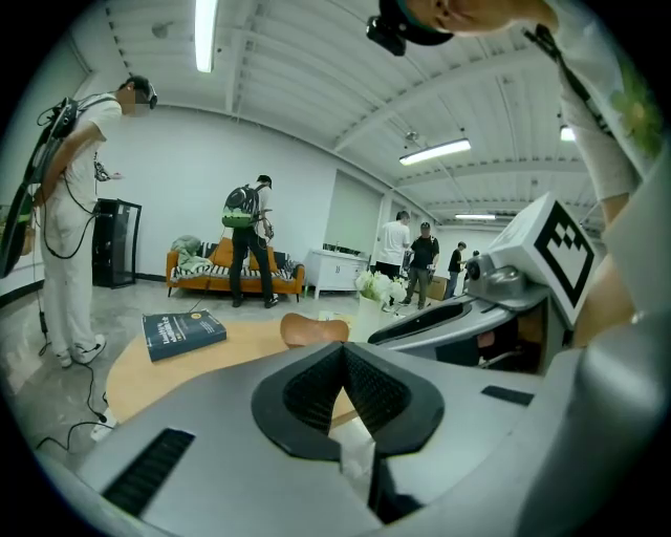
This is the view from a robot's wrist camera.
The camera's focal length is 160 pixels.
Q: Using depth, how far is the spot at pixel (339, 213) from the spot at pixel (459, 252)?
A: ~3.44 m
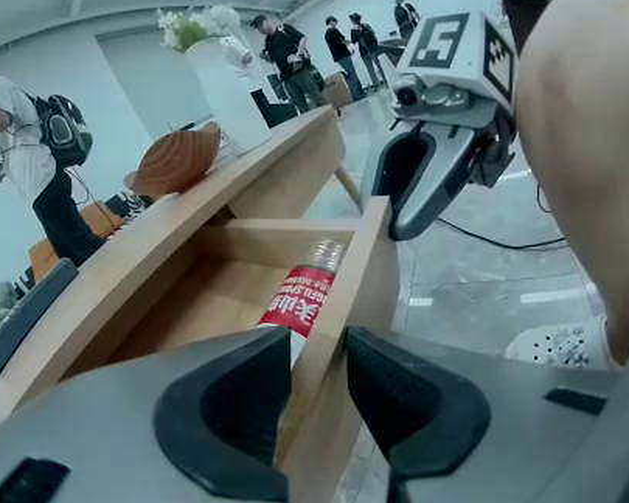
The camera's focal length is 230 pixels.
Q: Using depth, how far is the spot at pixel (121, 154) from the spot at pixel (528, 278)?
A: ~3.15 m
